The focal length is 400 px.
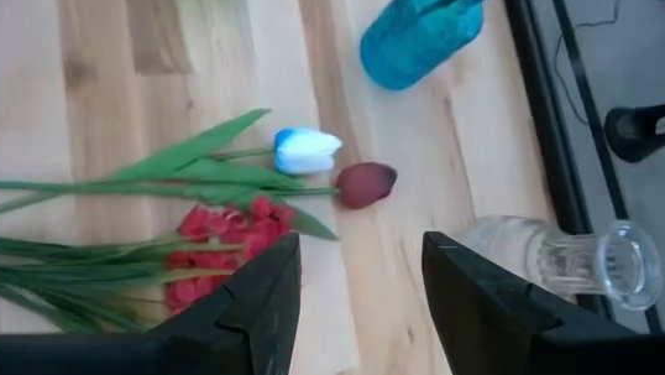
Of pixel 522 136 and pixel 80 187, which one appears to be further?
pixel 522 136

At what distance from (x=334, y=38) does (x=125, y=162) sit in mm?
193

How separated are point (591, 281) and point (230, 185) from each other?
0.23 meters

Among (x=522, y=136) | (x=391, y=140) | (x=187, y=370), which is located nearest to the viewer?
(x=187, y=370)

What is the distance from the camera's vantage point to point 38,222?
242 mm

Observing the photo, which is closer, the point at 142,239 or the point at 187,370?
the point at 187,370

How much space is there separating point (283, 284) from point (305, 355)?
231 millimetres

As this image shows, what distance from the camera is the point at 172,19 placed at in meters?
0.29

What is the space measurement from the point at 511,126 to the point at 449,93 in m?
0.07

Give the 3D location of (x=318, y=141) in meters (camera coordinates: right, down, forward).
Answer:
(-0.010, -0.032, 0.278)

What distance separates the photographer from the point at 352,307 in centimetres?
30.5

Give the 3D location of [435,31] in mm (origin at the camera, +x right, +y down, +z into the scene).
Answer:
(71, -107, 274)

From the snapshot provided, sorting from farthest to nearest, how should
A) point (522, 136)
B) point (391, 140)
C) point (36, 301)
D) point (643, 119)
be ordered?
point (643, 119)
point (522, 136)
point (391, 140)
point (36, 301)

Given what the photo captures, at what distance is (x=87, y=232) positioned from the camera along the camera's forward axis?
0.25 meters

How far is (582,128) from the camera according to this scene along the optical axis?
5.439ft

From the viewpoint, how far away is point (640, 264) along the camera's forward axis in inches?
9.12

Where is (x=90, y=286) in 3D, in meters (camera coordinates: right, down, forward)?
(-0.147, 0.060, 0.239)

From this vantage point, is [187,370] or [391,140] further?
[391,140]

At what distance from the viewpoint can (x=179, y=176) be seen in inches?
10.37

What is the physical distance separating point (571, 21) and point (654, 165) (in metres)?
0.73

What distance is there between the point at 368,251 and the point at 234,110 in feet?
0.49

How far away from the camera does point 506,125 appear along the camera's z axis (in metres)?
0.39

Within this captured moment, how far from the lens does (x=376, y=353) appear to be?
30.6 centimetres
